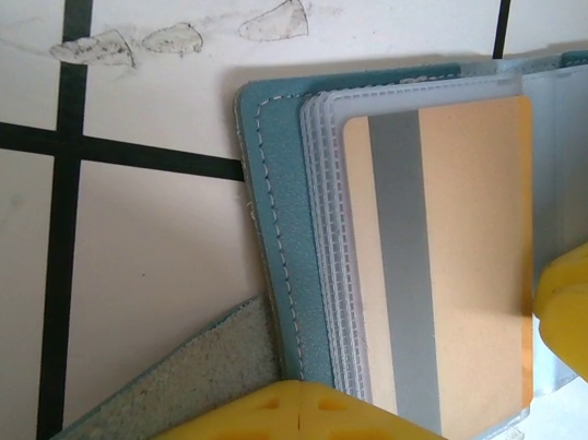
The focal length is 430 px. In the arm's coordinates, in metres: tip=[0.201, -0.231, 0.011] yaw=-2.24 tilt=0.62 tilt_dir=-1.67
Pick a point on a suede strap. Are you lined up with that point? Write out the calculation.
Suede strap: pixel (187, 387)
Spot straight below the gripper: (290, 395)
Offset right in the picture ~ -0.023 m
Offset up in the picture ~ 0.008 m
Picture right, in the arm's axes = (cos(yaw), sin(yaw)) = (cos(-2.24), sin(-2.24)) = (-0.620, -0.784)
Picture up, in the arm's axes = (-sin(yaw), cos(yaw)) = (0.784, -0.620)
Move = offset right * picture right + offset up * picture up = -0.023 * (-0.620, -0.784) + 0.008 * (0.784, -0.620) = (0.021, 0.013) m
New position = tip + move = (0.201, -0.231) + (0.021, 0.013) = (0.222, -0.218) m
Distance to move = sqrt(0.021**2 + 0.013**2) = 0.025 m
Lined up (within 0.02 m)? 0.025 >= 0.02, so no
